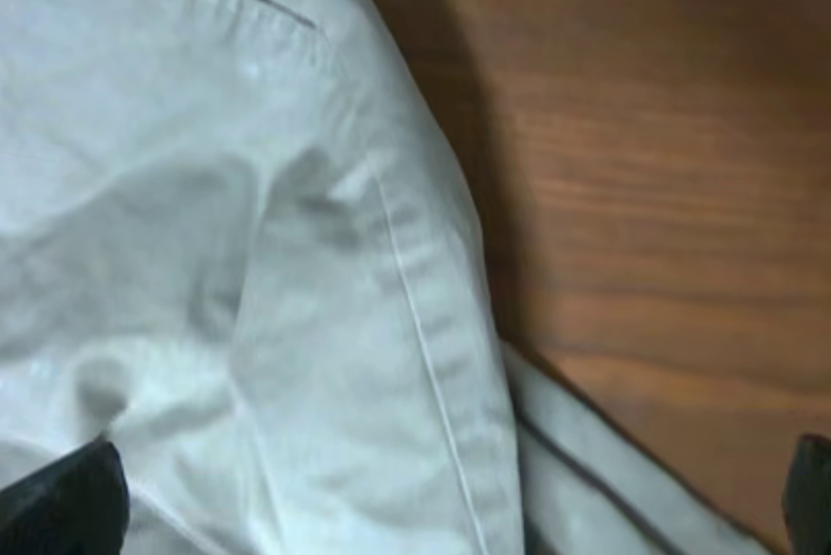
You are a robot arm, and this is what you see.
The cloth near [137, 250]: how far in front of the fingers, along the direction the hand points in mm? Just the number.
160
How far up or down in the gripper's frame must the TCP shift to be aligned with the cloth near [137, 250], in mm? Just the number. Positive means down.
36
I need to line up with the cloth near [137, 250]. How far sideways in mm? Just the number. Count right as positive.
-121
